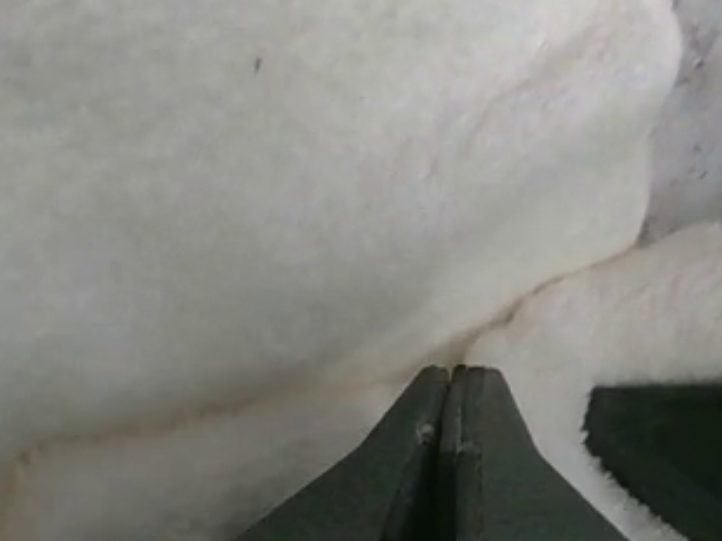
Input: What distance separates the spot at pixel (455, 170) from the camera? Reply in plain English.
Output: 16.1 cm.
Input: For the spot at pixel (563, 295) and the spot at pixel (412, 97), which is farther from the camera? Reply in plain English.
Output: the spot at pixel (563, 295)
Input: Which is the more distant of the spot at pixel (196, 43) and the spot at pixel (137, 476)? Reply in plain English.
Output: Looks like the spot at pixel (137, 476).
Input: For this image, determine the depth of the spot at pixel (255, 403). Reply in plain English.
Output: 16.2 cm, roughly.
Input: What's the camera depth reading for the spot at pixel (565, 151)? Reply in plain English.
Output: Somewhere near 17.3 cm.
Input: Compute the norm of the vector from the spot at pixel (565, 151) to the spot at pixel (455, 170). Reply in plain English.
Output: About 2.4 cm apart.
